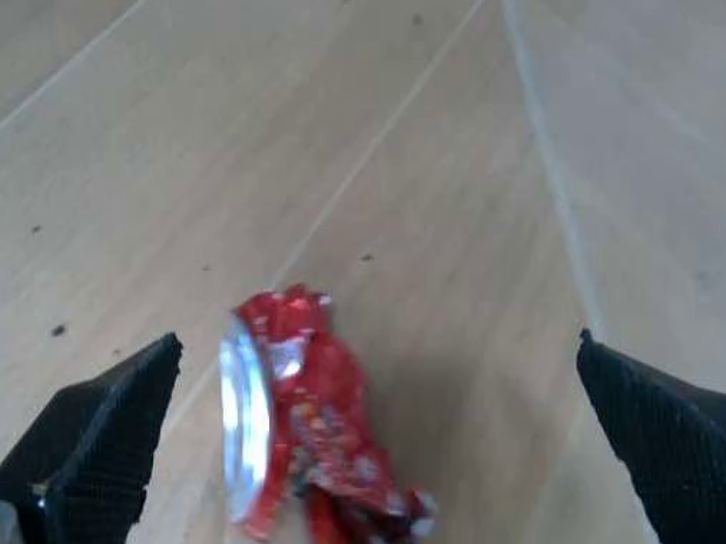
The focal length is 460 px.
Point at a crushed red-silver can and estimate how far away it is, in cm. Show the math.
Position in the image: (298, 438)
Edges: (232, 522), (379, 446)
Span in the image = √((379 − 232)² + (522 − 446)²) = 165 px
True span ≈ 5.4 cm
Distance from the camera = focal length × true span ÷ span in the image = 460 × 5.4 ÷ 165 = 15.1 cm
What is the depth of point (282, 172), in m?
0.233
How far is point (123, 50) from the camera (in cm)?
24.4
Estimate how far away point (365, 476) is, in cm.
15.4
